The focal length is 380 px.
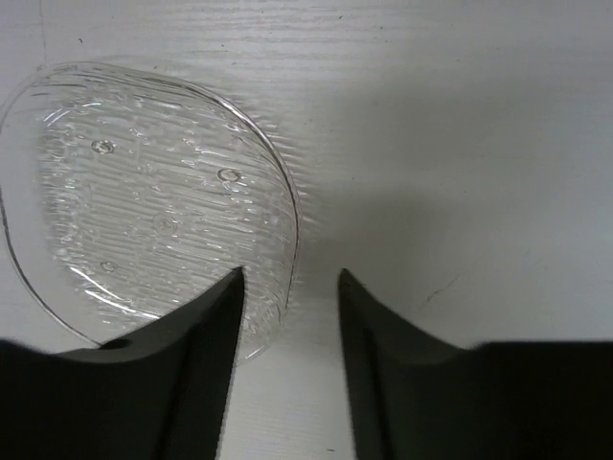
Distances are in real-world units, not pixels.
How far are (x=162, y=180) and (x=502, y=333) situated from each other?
7.04 inches

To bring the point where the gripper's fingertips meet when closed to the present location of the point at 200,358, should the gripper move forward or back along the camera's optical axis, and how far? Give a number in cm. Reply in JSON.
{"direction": "back", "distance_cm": 5.9}

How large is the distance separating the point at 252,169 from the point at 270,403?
143mm

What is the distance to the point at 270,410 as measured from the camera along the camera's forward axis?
0.227m

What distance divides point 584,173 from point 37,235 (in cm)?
26.3

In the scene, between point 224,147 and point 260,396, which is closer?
point 224,147

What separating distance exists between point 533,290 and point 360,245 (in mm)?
81

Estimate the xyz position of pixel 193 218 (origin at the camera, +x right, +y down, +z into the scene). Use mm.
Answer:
(-55, -8, 182)

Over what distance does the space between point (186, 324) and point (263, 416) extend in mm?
167

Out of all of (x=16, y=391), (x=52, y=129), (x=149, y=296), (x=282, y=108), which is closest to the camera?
(x=16, y=391)

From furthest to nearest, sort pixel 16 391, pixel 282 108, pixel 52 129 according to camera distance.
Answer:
1. pixel 52 129
2. pixel 282 108
3. pixel 16 391

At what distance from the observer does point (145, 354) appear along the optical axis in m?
0.067

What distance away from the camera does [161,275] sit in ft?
0.653

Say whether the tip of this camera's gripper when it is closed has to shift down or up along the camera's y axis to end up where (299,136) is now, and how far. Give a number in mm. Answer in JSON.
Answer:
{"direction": "up", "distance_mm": 58}

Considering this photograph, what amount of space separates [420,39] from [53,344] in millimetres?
266

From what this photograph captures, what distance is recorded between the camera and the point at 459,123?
0.146 m

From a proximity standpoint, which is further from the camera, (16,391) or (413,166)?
(413,166)

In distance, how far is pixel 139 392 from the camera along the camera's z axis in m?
0.058

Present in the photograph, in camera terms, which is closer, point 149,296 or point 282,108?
point 282,108

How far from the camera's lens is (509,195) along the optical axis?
0.505 feet

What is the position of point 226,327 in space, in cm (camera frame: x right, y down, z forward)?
(-2.5, 2.9, 11.9)

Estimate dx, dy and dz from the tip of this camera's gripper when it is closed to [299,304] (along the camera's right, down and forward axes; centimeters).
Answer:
(0.3, 1.8, 4.3)

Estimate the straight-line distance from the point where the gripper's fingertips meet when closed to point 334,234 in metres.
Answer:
0.035

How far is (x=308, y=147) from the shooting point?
0.159m

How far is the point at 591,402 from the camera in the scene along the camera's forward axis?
30 millimetres

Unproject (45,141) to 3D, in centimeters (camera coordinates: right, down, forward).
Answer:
(-12.6, -4.5, 17.8)

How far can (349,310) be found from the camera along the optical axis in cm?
11.8
